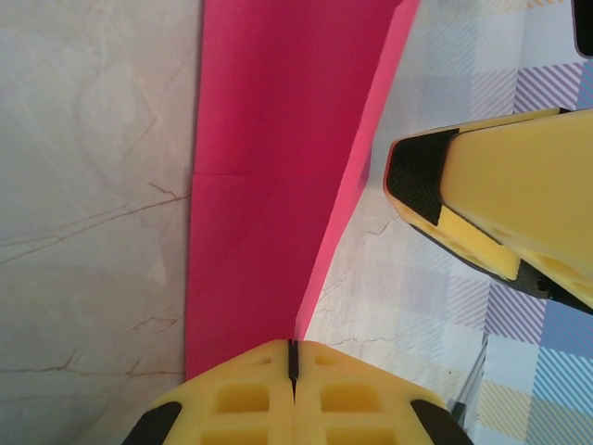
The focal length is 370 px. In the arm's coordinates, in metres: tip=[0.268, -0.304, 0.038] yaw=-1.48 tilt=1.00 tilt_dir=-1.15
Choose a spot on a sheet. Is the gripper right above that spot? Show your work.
Sheet: pixel (278, 167)
Going straight down, the gripper lands at: (234, 339)
Offset right in the picture ≈ 0.001 m
Offset up in the picture ≈ 0.049 m
Picture right, in the arm's axes = (cos(yaw), sin(yaw)) = (cos(-1.48), sin(-1.48)) = (0.091, -0.996)
Picture up, in the arm's axes = (-sin(yaw), cos(yaw)) = (0.996, 0.091)
Move = offset right × picture right + offset up × picture up = 0.001 × (0.091, -0.996) + 0.049 × (0.996, 0.091) = (0.049, 0.003) m
Goal = tip + move = (0.268, -0.304) + (0.049, 0.003) = (0.317, -0.301) m
Distance to move = √(0.049² + 0.003²) = 0.049 m
Lined up (within 0.02 m)? 0.049 ≥ 0.02, so no
